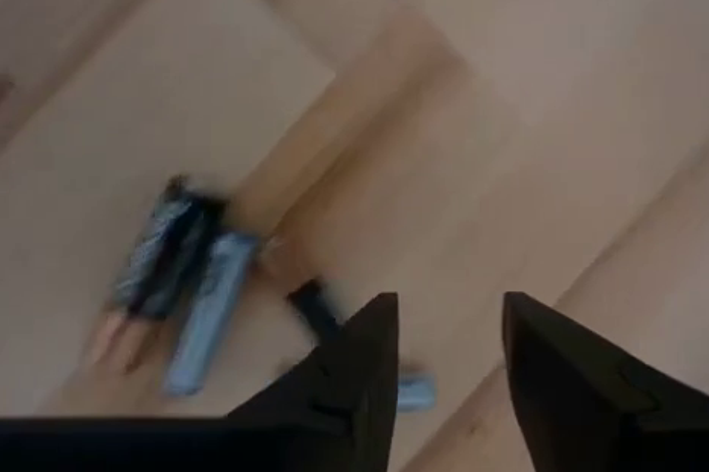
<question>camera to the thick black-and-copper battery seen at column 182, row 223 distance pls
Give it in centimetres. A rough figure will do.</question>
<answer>11 cm.</answer>
